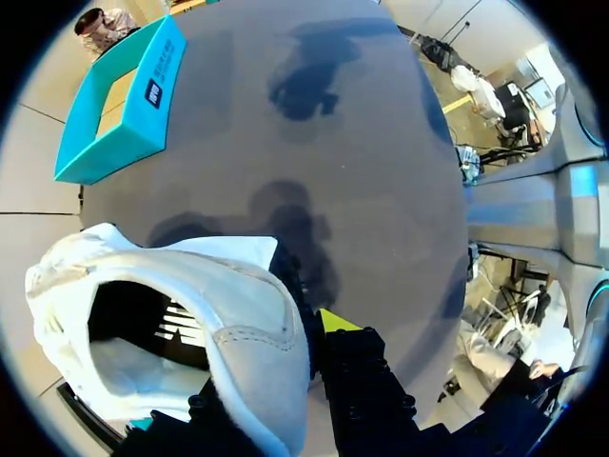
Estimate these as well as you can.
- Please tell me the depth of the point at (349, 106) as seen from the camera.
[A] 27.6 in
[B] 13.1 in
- [B]
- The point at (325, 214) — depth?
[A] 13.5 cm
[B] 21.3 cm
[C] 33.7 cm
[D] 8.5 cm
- [C]
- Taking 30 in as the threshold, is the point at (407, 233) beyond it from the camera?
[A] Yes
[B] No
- [B]
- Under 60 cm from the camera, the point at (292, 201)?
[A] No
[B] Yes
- [B]
